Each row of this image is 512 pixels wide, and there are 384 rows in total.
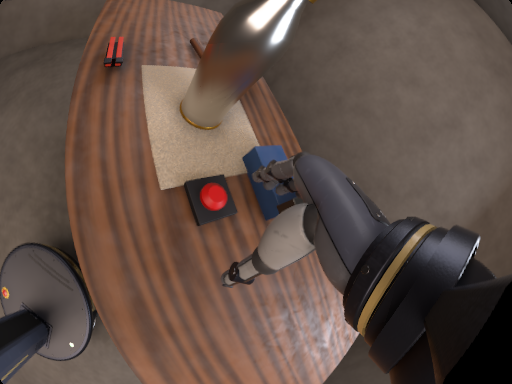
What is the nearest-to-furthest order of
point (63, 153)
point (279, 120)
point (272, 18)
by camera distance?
point (272, 18) → point (279, 120) → point (63, 153)

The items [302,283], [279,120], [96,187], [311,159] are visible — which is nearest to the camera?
[311,159]

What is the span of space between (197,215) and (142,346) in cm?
25.8

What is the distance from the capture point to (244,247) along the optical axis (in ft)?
1.248

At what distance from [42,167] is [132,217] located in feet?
3.734

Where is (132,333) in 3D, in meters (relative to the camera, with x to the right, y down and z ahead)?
(-0.197, 0.226, 0.201)

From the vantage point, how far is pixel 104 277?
0.212 metres

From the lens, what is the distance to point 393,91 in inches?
43.81

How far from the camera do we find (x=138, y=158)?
310 millimetres

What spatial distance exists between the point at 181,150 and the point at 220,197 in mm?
131

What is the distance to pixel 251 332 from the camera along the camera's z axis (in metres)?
0.316

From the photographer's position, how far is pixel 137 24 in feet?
1.299

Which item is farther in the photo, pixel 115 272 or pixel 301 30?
pixel 301 30

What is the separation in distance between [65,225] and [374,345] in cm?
124.2

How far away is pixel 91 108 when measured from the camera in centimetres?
26.8

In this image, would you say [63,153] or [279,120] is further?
[63,153]

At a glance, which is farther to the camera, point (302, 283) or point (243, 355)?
point (302, 283)

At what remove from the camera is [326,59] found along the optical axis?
4.778 feet

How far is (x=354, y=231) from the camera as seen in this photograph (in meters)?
0.072

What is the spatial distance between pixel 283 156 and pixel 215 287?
0.329m

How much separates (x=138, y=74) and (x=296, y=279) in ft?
2.137

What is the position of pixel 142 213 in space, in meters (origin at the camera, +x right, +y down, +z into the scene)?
(-0.194, 0.037, 0.287)

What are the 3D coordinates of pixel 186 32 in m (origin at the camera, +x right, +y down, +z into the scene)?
(-0.266, -0.610, 0.519)
